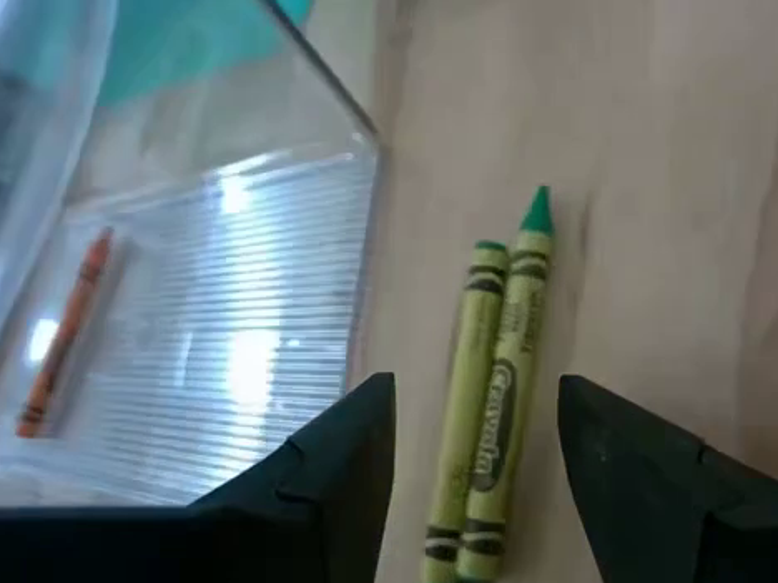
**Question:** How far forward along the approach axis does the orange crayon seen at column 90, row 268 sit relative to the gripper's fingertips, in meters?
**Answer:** 0.131

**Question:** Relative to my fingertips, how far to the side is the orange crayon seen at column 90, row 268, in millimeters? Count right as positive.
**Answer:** -161

